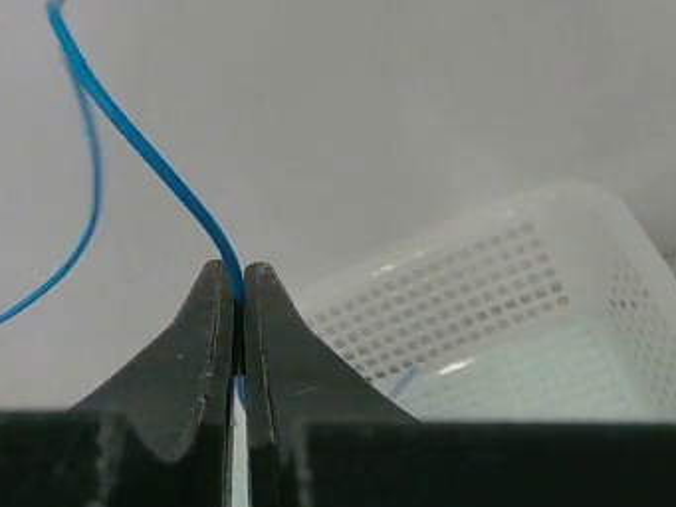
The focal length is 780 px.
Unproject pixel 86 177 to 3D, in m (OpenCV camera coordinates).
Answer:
(-0.143, -0.043, 0.428)

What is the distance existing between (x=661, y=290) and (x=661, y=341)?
3.6 centimetres

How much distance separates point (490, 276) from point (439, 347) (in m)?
0.069

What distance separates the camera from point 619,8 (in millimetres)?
385

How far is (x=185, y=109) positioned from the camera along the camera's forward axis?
39.8 cm

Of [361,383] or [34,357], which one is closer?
[361,383]

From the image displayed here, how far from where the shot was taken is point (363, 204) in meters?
0.478

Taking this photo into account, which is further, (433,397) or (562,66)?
(433,397)

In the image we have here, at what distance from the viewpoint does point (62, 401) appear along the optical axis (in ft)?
2.046

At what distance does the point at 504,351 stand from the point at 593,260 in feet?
0.308

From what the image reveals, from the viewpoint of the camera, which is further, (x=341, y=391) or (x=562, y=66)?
(x=562, y=66)

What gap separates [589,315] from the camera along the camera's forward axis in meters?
0.536

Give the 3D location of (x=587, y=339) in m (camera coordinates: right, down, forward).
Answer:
(0.162, 0.055, 0.534)

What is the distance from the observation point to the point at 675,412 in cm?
46.5

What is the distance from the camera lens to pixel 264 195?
458 mm

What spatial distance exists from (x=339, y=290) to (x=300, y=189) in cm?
9.0

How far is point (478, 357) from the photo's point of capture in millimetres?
559
